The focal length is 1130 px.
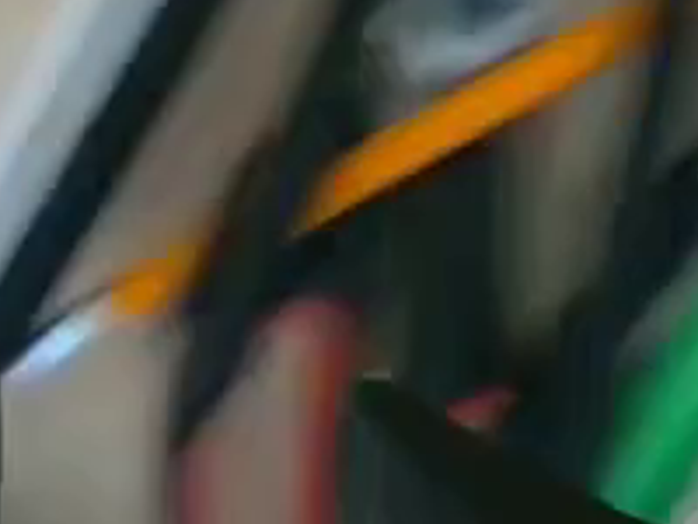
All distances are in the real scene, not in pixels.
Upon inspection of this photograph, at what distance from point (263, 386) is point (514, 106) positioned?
0.061 metres

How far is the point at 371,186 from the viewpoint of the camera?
182 mm

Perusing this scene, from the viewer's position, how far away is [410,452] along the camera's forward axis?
90 mm

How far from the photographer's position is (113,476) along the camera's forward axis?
0.657 feet

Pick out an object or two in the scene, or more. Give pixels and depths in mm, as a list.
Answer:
- orange pencil (514, 78): 182 mm

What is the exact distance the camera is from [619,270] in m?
0.195

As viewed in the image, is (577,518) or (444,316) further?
(444,316)

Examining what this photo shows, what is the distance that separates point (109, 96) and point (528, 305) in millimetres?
76

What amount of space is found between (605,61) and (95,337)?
3.66 inches

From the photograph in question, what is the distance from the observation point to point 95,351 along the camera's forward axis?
195 millimetres

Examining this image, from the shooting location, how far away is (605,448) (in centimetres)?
20.1

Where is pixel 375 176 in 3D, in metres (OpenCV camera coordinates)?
(0.003, -0.013, 0.182)

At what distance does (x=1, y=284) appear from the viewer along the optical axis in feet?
0.619

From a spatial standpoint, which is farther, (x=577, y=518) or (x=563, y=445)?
(x=563, y=445)

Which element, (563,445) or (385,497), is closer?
(385,497)

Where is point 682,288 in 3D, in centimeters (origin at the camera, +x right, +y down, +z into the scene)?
(5.2, 0.4, 20.1)

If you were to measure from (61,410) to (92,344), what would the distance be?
1.4cm

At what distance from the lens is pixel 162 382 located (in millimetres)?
197
